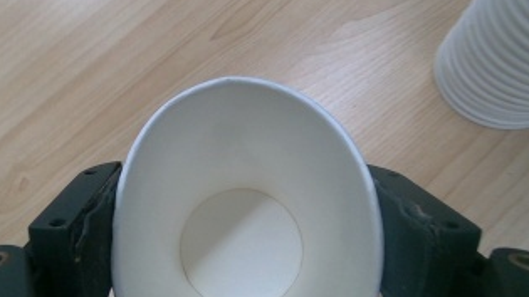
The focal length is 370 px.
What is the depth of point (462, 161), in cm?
20.0
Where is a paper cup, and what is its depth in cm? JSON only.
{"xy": [246, 244], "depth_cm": 13.4}
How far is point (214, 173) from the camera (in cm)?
12.9
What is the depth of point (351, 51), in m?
0.226
